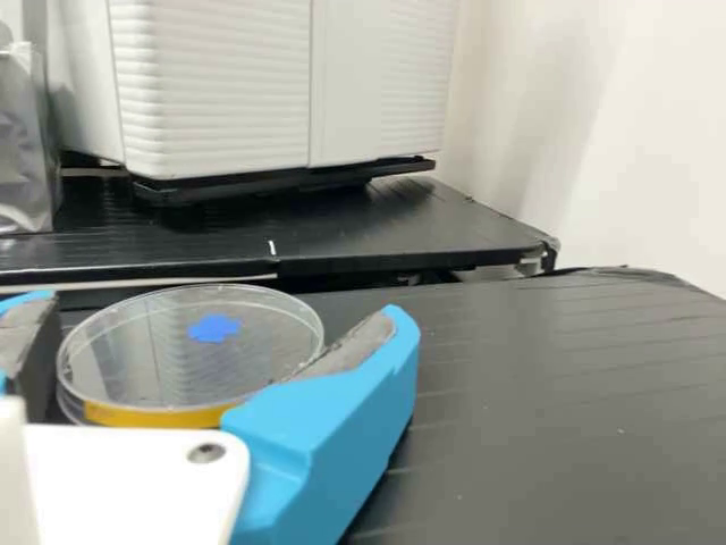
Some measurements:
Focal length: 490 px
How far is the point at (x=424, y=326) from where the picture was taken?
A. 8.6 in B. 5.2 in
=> A. 8.6 in
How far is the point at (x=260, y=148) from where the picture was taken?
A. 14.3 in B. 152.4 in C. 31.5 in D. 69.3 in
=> A. 14.3 in
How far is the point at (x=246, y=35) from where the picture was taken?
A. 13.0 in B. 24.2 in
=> A. 13.0 in
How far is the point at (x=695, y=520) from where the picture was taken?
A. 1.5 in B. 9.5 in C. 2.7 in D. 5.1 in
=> D. 5.1 in
